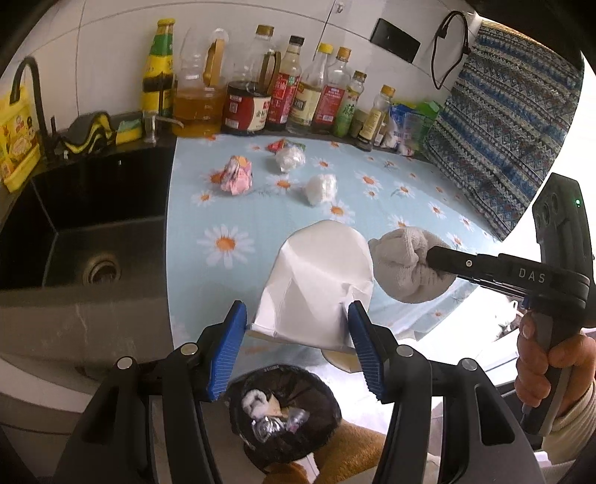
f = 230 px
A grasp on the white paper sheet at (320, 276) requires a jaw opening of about 6 cm.
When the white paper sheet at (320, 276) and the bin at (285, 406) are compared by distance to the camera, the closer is the white paper sheet.
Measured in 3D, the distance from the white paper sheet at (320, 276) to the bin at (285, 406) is 59 cm.
